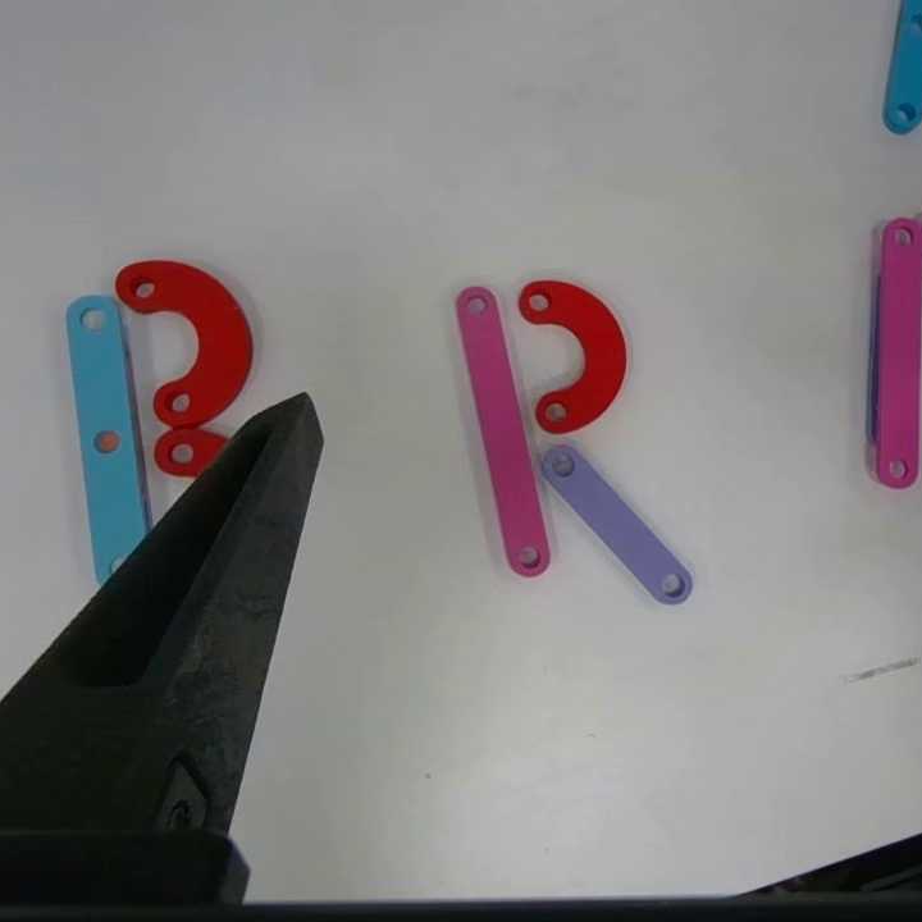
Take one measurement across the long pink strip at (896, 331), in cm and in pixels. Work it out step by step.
Physical size ~ 13.0 cm
Edges: (894, 487), (899, 219)
Apparent size = sqrt((899 - 894)**2 + (487 - 219)**2) = 268 px
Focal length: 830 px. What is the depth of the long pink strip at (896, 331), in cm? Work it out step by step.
Distance from the camera = focal length * physical size / apparent size = 830 * 13.0 / 268 = 40.3 cm
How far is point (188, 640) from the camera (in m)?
0.082
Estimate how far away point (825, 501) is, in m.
0.383
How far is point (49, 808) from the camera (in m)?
0.065
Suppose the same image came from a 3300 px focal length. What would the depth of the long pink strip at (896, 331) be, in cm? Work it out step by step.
Distance from the camera = focal length * physical size / apparent size = 3300 * 13.0 / 268 = 160.1 cm
